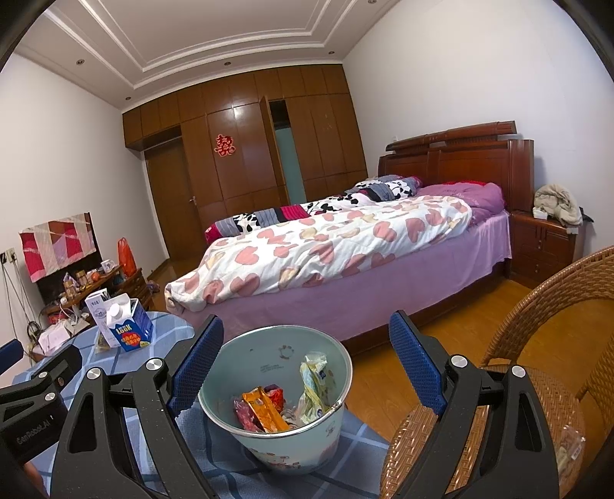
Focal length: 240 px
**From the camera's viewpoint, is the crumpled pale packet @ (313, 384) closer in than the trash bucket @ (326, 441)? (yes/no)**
No.

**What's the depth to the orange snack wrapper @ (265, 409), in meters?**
0.3 meters.

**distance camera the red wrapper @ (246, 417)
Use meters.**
0.3 meters.

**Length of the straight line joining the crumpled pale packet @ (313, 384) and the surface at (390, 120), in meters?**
3.2 meters.

